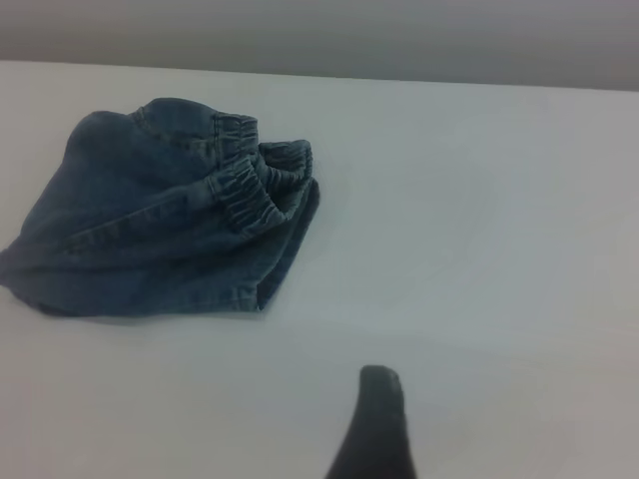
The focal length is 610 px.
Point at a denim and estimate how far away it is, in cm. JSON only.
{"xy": [165, 214], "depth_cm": 54.9}
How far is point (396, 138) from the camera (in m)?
0.691
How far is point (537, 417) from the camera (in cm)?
45.6
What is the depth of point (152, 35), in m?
0.856
